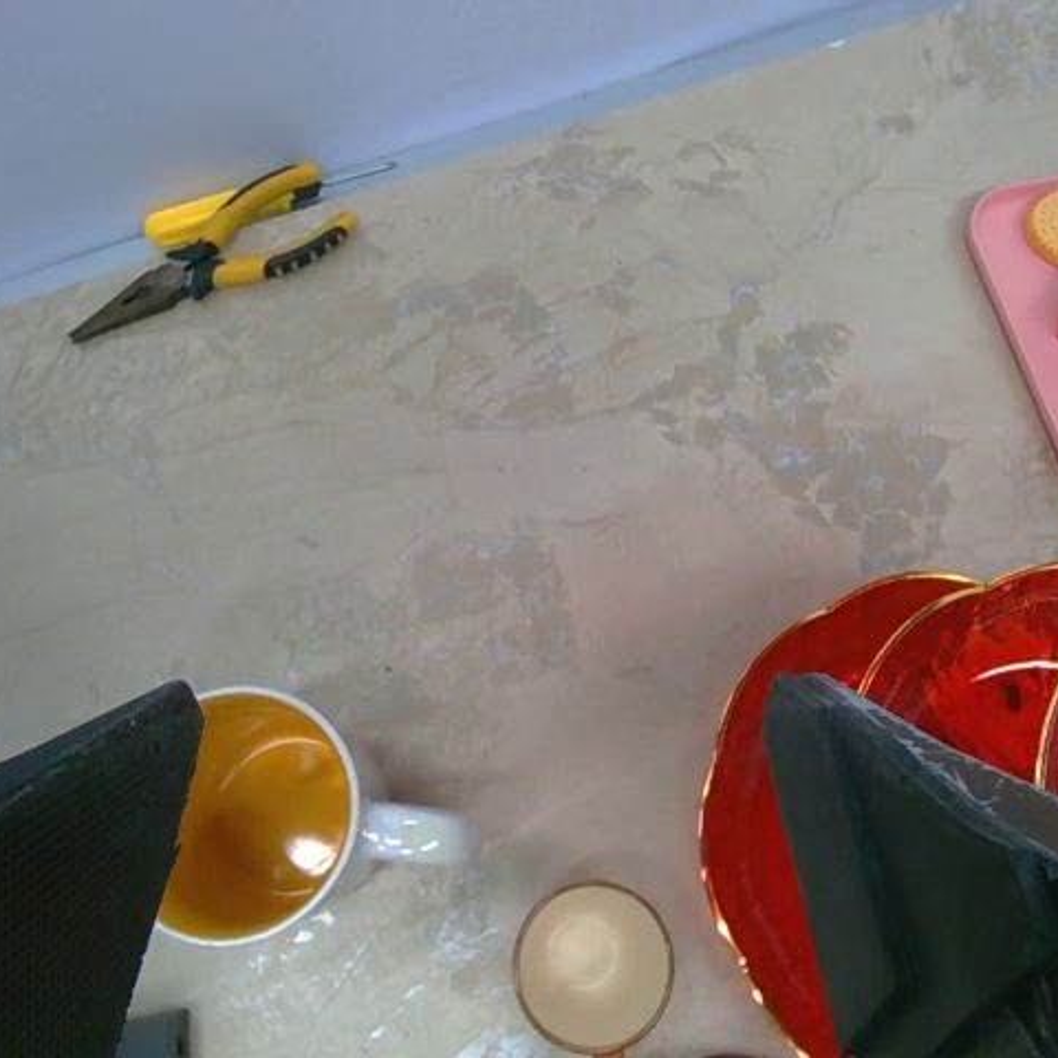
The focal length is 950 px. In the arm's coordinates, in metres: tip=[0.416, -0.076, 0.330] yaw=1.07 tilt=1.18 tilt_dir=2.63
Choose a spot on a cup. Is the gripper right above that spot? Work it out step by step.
Cup: pixel (591, 966)
Spot straight below the gripper: (495, 818)
Gap right in the picture ≈ 0.041 m
Gap up in the picture ≈ -0.061 m
Picture right, in the arm's axes = (cos(yaw), sin(yaw)) = (cos(1.07), sin(1.07)) = (0.480, 0.877)
Picture up, in the arm's axes = (-sin(yaw), cos(yaw)) = (-0.877, 0.480)
Move = gap right × picture right + gap up × picture up = 0.041 × (0.480, 0.877) + (-0.061) × (-0.877, 0.480) = (0.073, 0.007) m
New position = tip + move = (0.416, -0.076) + (0.073, 0.007) = (0.489, -0.069) m
Distance to move = √(0.073² + 0.007²) = 0.073 m
Lined up (within 0.02 m)? 0.073 ≥ 0.02, so no
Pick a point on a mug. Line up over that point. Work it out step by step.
Mug: pixel (247, 818)
Spot straight below the gripper: (495, 818)
Gap right in the picture ≈ -0.111 m
Gap up in the picture ≈ -0.003 m
Picture right, in the arm's axes = (cos(yaw), sin(yaw)) = (cos(1.07), sin(1.07)) = (0.480, 0.877)
Picture up, in the arm's axes = (-sin(yaw), cos(yaw)) = (-0.877, 0.480)
Move = gap right × picture right + gap up × picture up = -0.111 × (0.480, 0.877) + (-0.003) × (-0.877, 0.480) = (-0.051, -0.099) m
New position = tip + move = (0.416, -0.076) + (-0.051, -0.099) = (0.365, -0.175) m
Distance to move = √((-0.051)² + (-0.099)²) = 0.111 m
Lined up before moving (within 0.02 m)? 0.111 ≥ 0.02, so no
